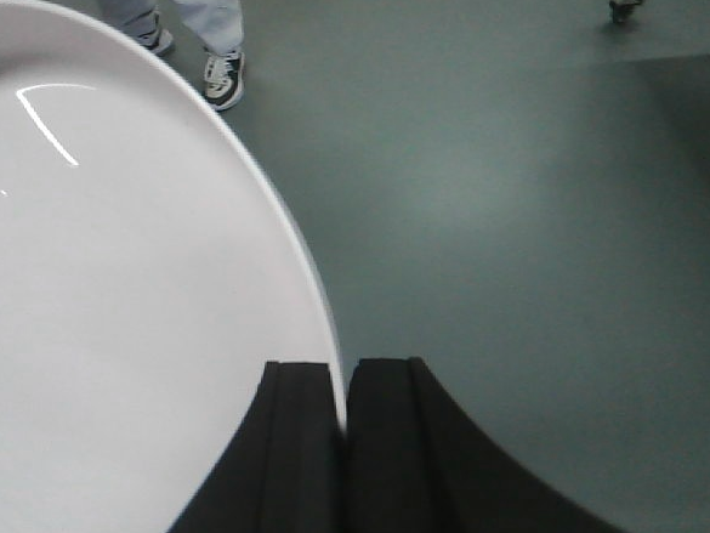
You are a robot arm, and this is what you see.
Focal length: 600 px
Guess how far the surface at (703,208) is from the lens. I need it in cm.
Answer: Maybe 147.7 centimeters.
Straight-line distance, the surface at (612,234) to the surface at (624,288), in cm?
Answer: Estimated: 14.6 centimeters.
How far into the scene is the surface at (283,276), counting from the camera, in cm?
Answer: Roughly 14.7 centimeters from the viewpoint.
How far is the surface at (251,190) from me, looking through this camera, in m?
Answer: Maybe 0.145 meters.
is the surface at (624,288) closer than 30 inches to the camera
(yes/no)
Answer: no
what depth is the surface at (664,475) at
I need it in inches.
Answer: Estimated at 45.4 inches.
